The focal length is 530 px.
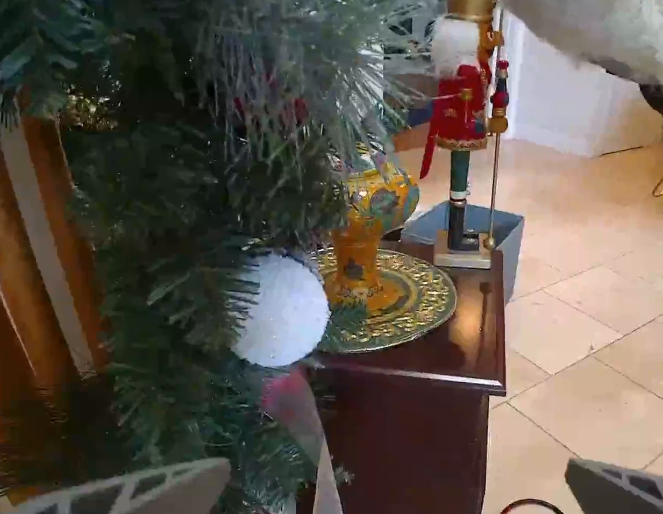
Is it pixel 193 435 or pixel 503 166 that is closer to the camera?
pixel 193 435

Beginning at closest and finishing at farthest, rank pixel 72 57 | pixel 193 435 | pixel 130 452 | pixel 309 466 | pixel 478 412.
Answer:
pixel 72 57, pixel 193 435, pixel 130 452, pixel 309 466, pixel 478 412

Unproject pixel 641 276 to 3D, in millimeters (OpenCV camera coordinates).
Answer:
(1337, 61, 2103)

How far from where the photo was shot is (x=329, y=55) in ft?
0.677

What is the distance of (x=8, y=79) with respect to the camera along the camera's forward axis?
0.536 feet

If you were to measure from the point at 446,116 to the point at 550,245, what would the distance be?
1.957 meters

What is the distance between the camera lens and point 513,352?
1664mm

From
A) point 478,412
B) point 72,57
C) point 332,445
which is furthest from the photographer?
point 332,445

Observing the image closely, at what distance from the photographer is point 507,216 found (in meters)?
1.886

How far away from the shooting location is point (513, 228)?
1.855 metres

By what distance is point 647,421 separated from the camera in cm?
133.1

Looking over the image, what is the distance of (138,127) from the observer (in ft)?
0.793

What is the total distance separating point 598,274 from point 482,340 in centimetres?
183.3

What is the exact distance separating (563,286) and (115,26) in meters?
2.143

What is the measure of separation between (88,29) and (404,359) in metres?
0.443

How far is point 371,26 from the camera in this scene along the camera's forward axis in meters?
0.207

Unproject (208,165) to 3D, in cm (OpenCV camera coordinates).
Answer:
(-5.6, -4.2, 24.4)

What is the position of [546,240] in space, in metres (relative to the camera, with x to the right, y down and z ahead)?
(1.040, -0.099, 2.464)

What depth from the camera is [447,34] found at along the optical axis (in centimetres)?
62.0

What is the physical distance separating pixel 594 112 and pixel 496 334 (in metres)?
3.639

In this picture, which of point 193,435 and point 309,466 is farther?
point 309,466

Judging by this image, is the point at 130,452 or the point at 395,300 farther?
the point at 395,300

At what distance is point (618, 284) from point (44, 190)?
2.178 metres
